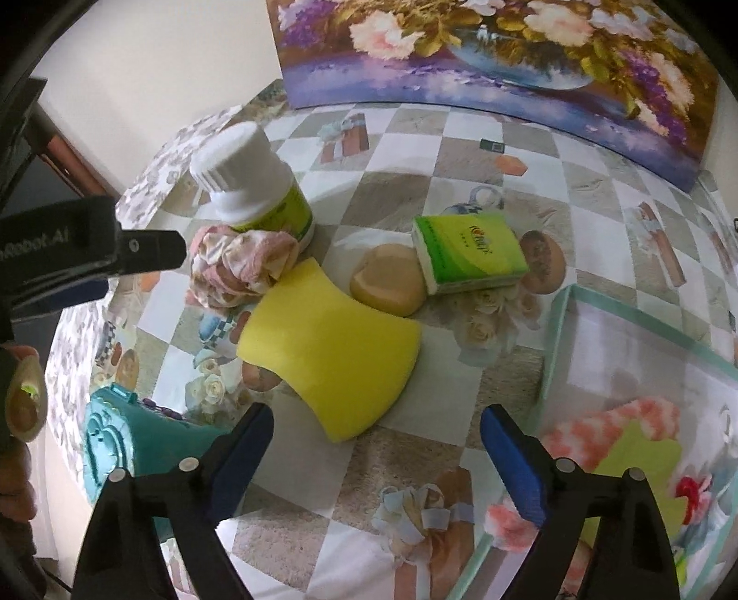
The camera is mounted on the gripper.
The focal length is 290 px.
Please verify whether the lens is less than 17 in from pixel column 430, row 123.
Yep.

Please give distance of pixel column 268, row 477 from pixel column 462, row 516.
Around 4.8 in, point to point.

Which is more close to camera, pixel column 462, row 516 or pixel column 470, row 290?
Pretty sure it's pixel column 462, row 516.

